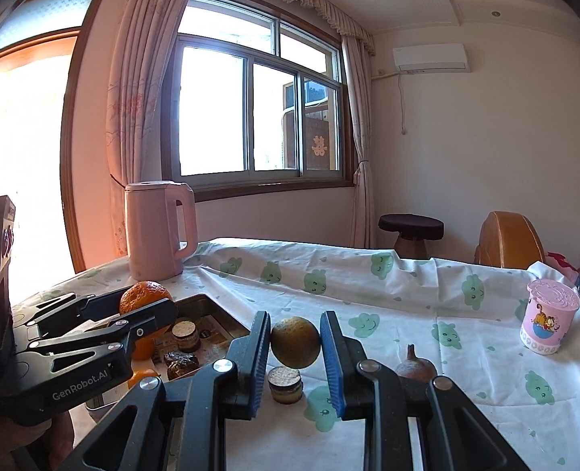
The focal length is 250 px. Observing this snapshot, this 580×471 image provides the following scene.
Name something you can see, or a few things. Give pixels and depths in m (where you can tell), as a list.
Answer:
- tray (226, 317): 0.305 m
- pink cartoon cup (548, 321)
- small yellow-green round fruit (295, 341): 0.109 m
- small round jar (285, 385): 0.196 m

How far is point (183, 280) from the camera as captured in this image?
1.612 feet

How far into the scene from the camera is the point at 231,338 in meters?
0.30

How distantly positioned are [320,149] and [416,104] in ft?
3.79

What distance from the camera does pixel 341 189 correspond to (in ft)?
7.46

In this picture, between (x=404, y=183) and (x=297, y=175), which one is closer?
(x=297, y=175)

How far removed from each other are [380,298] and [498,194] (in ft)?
7.29

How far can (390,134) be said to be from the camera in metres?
2.30

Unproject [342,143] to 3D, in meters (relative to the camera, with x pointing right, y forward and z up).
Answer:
(0.504, 2.270, 0.910)

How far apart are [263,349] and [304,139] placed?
79.36 inches

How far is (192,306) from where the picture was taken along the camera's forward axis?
33.2cm

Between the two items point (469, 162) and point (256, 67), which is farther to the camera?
point (469, 162)

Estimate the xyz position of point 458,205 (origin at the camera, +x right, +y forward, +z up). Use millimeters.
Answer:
(1596, 1949, 317)

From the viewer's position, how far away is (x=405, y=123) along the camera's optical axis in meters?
2.17

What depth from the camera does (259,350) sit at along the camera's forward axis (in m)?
0.09

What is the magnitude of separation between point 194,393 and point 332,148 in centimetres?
247.0

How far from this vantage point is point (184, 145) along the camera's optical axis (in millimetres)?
1273

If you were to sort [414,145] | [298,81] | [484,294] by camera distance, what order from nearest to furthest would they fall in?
[484,294], [298,81], [414,145]
